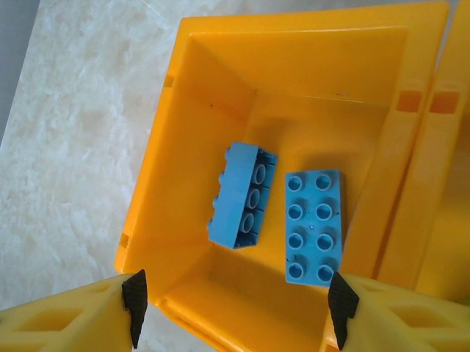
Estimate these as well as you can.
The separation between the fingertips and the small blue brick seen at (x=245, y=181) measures 8.7 cm.
